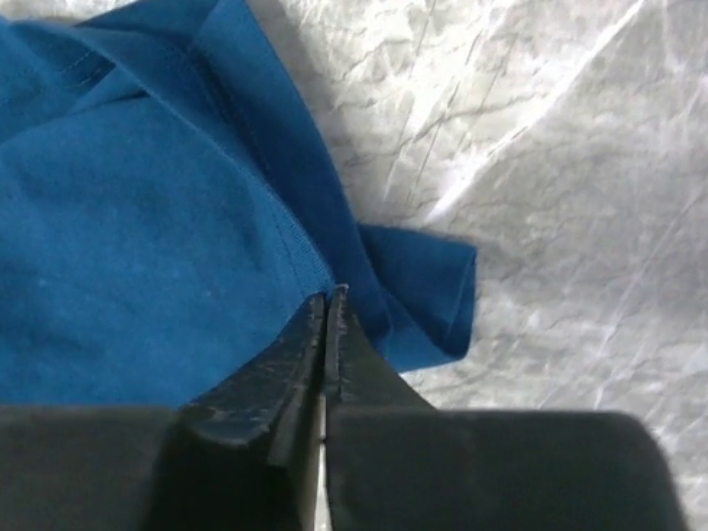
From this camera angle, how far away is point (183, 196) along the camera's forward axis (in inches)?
6.42

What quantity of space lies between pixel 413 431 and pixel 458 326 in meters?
0.142

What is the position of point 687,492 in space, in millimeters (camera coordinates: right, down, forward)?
(108, 73, 187)

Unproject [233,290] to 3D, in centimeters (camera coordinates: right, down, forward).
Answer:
(-3.5, 0.7, 16.8)

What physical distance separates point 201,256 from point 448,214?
73mm

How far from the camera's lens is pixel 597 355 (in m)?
0.174

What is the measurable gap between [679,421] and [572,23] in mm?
124

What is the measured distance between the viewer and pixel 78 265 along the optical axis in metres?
0.168

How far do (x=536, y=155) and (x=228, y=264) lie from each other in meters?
0.092

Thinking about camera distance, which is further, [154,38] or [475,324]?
[475,324]

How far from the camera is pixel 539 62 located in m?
0.143

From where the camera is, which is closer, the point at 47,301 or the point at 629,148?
the point at 629,148

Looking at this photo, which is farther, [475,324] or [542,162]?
[475,324]

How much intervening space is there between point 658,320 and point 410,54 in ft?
0.340

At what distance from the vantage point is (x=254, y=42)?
5.89 inches

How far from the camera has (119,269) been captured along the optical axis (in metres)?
0.168

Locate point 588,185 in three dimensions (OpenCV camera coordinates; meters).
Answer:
(0.063, -0.022, 0.153)

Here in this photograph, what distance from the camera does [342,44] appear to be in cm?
15.2

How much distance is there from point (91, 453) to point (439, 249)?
14.0cm

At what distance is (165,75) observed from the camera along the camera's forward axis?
0.486 ft

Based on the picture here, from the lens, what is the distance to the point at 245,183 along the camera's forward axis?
16.1 cm
